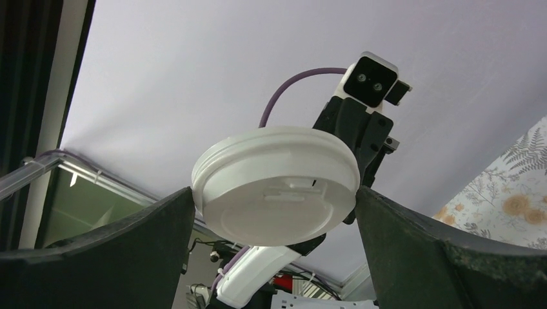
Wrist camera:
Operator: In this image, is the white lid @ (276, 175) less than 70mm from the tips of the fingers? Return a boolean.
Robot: True
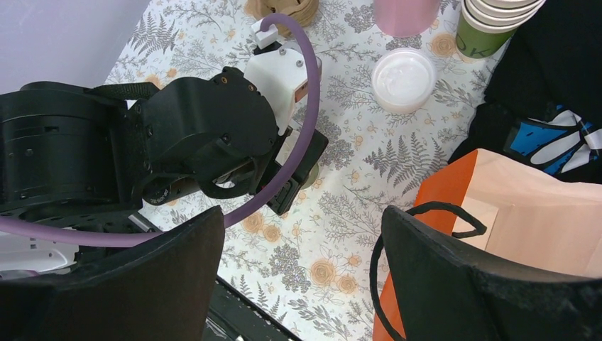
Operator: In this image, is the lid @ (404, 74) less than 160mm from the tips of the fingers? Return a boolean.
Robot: False
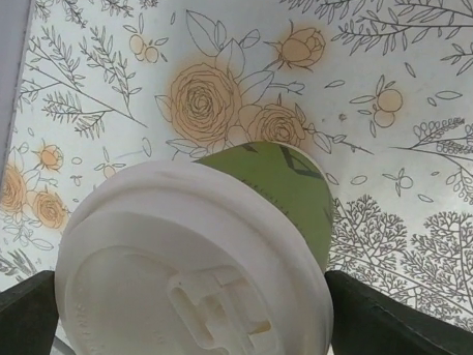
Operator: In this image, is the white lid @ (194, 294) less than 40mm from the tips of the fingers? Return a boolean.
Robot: True
